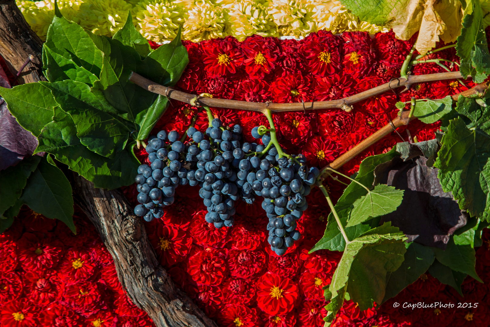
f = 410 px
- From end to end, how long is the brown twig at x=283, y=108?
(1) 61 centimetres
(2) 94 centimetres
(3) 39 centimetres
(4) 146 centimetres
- 3
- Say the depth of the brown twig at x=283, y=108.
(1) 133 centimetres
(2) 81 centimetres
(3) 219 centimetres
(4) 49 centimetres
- 4
